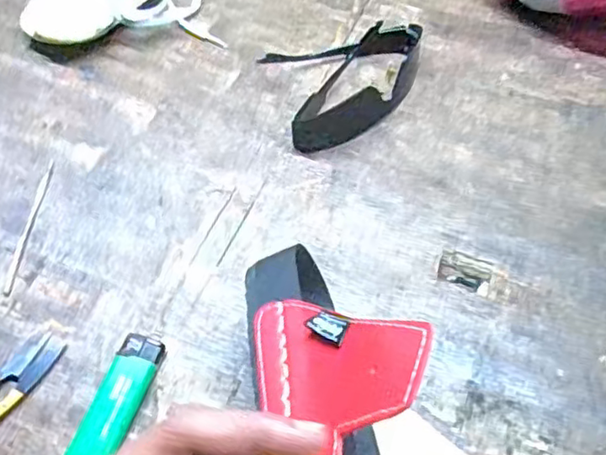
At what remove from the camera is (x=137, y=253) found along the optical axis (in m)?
0.402

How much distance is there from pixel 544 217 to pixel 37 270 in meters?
0.329

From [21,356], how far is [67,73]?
237 mm

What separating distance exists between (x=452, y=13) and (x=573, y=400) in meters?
0.339

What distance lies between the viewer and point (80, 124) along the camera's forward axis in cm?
46.3

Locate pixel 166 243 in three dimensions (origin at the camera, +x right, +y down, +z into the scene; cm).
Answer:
(-8.8, 1.1, 40.6)

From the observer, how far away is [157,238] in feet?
1.340

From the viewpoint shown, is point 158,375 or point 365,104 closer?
point 158,375

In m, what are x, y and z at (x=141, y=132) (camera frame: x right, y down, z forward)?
(-0.117, -0.069, 0.459)

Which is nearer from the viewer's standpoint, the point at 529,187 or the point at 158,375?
the point at 158,375

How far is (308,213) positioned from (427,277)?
0.089 m

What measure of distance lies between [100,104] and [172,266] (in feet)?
0.515

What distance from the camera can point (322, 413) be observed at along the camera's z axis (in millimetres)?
244

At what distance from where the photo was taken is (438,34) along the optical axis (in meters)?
0.522

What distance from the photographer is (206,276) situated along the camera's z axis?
39.3 centimetres

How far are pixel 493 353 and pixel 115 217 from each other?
25.4 centimetres

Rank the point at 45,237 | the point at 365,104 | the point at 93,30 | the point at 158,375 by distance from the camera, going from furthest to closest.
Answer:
the point at 93,30
the point at 365,104
the point at 45,237
the point at 158,375

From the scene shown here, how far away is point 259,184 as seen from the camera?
1.424 ft

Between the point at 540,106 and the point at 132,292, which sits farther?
the point at 540,106

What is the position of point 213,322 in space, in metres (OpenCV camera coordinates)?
(-0.053, 0.056, 0.375)

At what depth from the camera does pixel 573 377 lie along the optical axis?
35.7 cm

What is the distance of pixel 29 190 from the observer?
42.8 centimetres

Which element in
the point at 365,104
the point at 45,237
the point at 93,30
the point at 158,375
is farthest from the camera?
the point at 93,30
